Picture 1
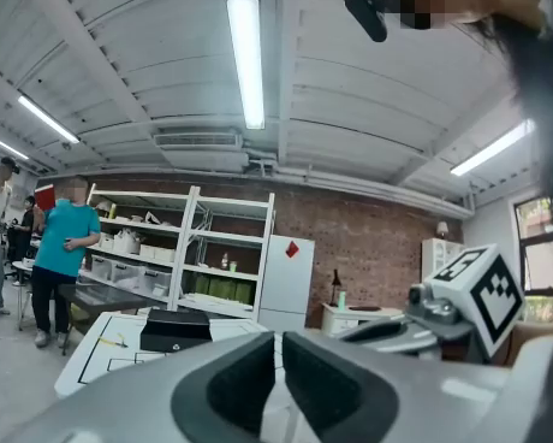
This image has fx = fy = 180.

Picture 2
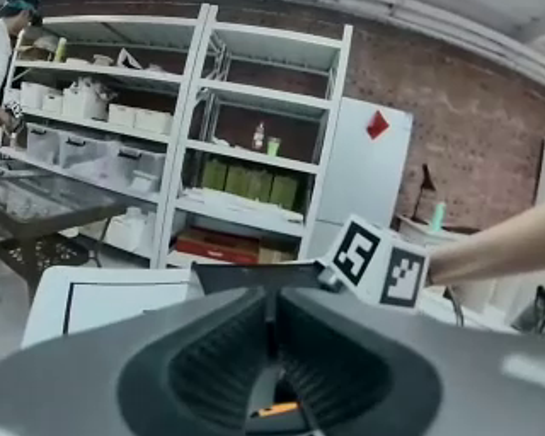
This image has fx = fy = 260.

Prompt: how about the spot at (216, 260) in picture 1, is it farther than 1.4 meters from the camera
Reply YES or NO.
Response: YES

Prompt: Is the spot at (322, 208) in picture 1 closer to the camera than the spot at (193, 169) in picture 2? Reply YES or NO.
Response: NO

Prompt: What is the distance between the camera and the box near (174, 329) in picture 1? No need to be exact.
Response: 0.6 meters

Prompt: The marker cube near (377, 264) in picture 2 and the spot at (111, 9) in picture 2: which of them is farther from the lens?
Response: the spot at (111, 9) in picture 2

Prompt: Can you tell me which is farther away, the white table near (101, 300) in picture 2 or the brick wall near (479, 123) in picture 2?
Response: the brick wall

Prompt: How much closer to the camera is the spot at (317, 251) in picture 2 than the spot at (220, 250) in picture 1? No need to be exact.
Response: 0.8 meters

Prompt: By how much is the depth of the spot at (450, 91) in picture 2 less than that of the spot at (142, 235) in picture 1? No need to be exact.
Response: 0.4 meters

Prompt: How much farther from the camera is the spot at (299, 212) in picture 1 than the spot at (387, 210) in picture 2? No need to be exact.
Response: 1.1 meters

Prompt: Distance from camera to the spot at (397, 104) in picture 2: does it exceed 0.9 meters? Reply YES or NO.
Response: YES

